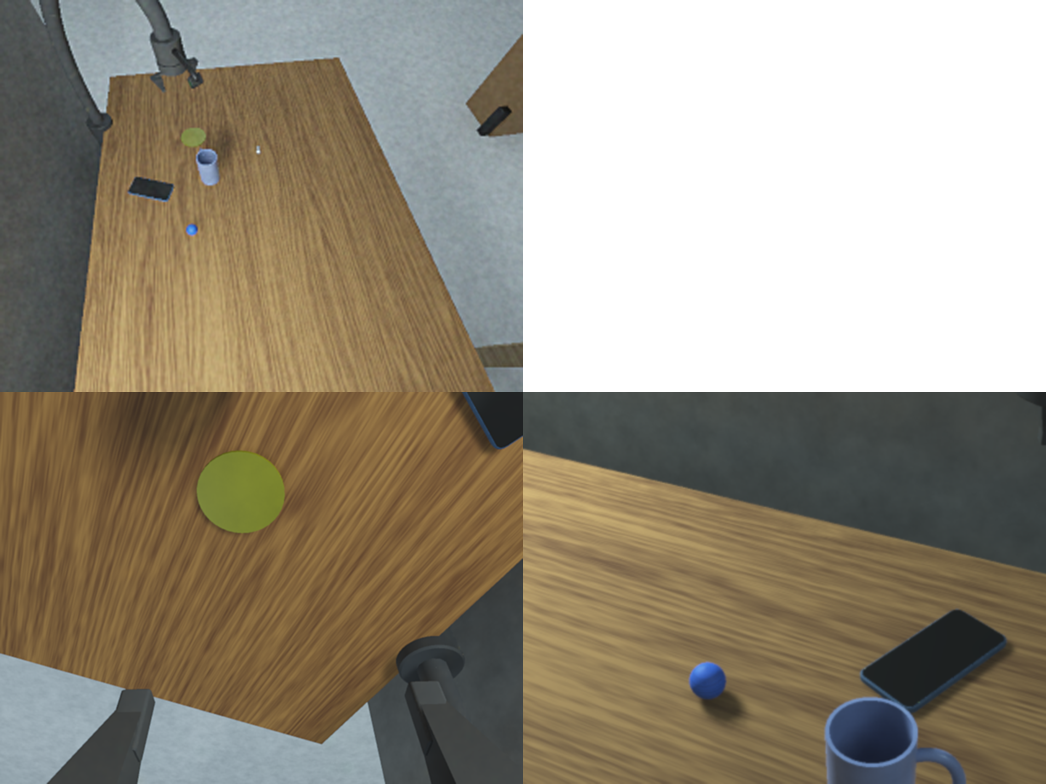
viewer distance to pixel (324, 553) (cm):
47.4
line length the coaster @ (240, 491) to pixel (273, 603) (cm):
16.2
the coaster @ (240, 491) distance from viewpoint (cm):
42.3
deeper of pixel (65, 702) and pixel (226, 539):
pixel (65, 702)
